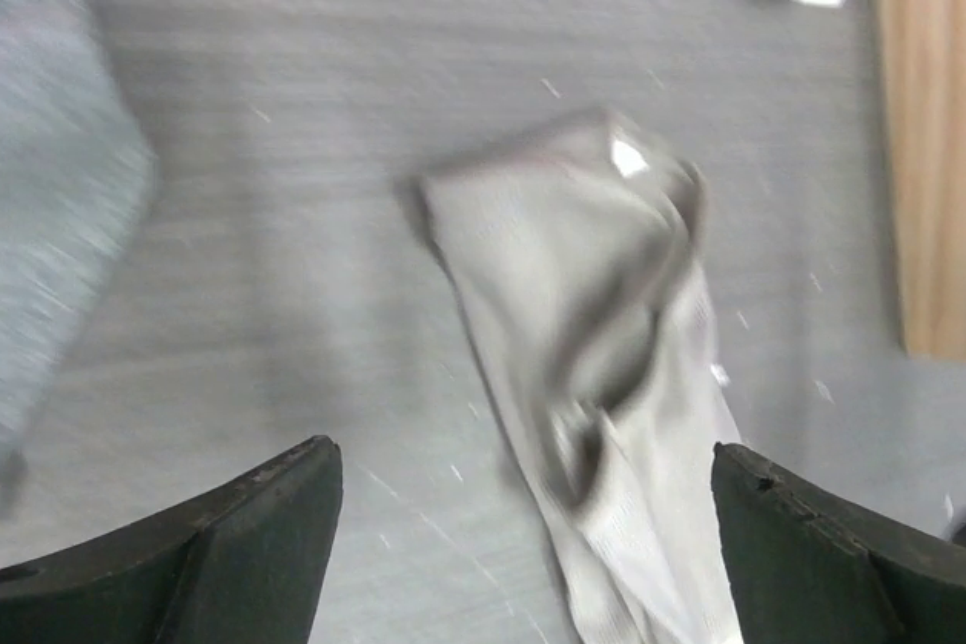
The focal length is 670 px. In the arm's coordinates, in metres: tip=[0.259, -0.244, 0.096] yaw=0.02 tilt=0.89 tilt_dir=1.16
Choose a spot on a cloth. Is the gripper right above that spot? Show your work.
Cloth: pixel (565, 214)
Spot straight below the gripper: (418, 407)
Gap right in the picture ≈ 0.053 m
Gap up in the picture ≈ 0.066 m
Picture right, in the arm's axes = (cos(yaw), sin(yaw)) = (cos(0.02), sin(0.02)) = (1.000, 0.020)
Picture up, in the arm's axes = (-sin(yaw), cos(yaw)) = (-0.020, 1.000)
Move = gap right * picture right + gap up * picture up = 0.053 * (1.000, 0.020) + 0.066 * (-0.020, 1.000) = (0.052, 0.067) m
Goal = tip + move = (0.259, -0.244) + (0.052, 0.067) = (0.311, -0.177) m
Distance to move = sqrt(0.052^2 + 0.067^2) = 0.085 m
Lined up (within 0.02 m)? 0.085 >= 0.02, so no
